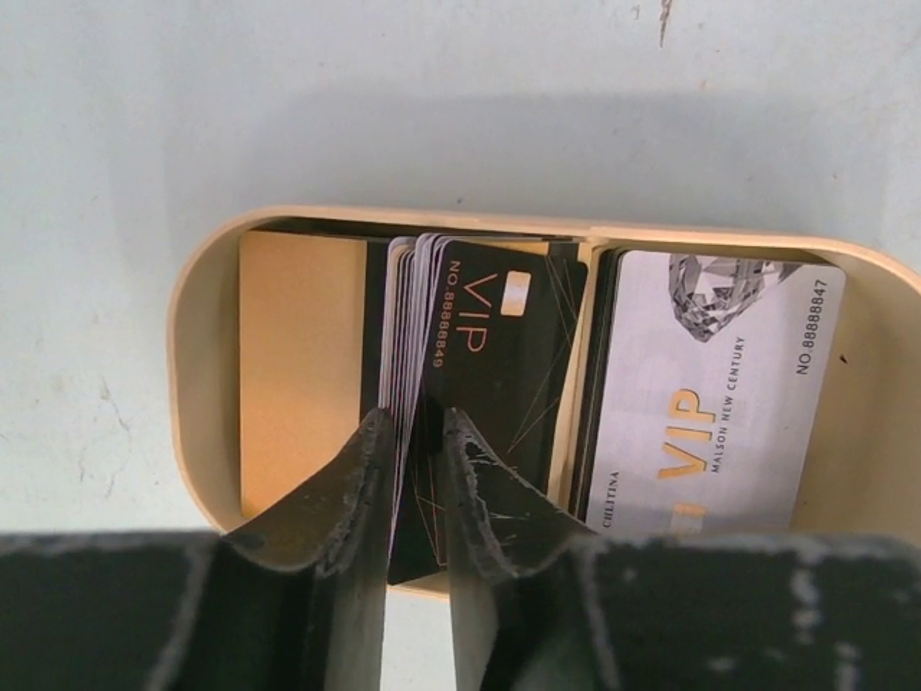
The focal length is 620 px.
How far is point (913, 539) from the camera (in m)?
0.138
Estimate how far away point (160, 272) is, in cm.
21.1
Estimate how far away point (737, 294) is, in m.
0.158
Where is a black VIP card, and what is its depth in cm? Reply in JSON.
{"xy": [507, 291], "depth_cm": 15.1}
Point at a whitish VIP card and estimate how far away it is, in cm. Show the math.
Location: (723, 324)
Edge pixels: (601, 385), (813, 411)
Size in pixels = sqrt((813 - 601)**2 + (411 - 385)**2) = 214 px
Physical size ~ 5.4 cm
Distance from the camera = focal length * physical size / size in pixels = 620 * 5.4 / 214 = 15.6 cm
